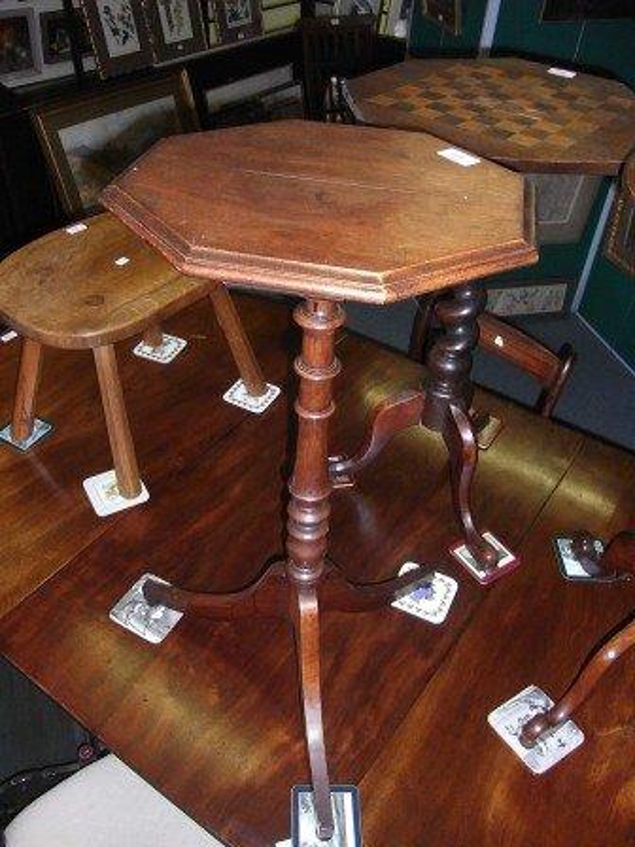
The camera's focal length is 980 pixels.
camera-to-framed painting leaning on wall located at (110, 133) distance: 2.9 m
